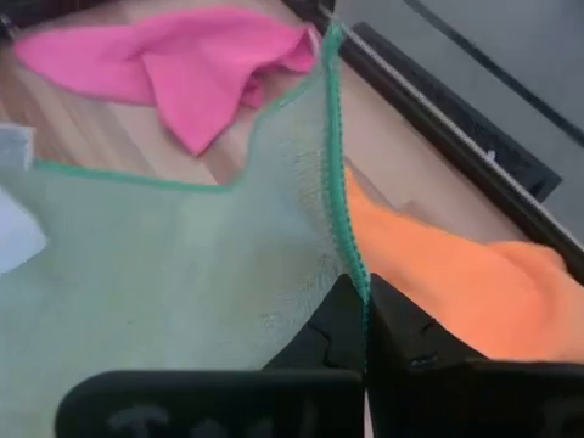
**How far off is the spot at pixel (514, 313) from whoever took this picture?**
12.4 inches, roughly.

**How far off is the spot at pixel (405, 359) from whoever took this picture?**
2.4 inches, roughly.

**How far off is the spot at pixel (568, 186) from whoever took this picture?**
58.5 inches, roughly.

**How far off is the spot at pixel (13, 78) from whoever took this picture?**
17.2 inches, roughly.

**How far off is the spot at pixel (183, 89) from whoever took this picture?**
17.1 inches, roughly.

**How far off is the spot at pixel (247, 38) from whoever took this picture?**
18.4 inches, roughly.

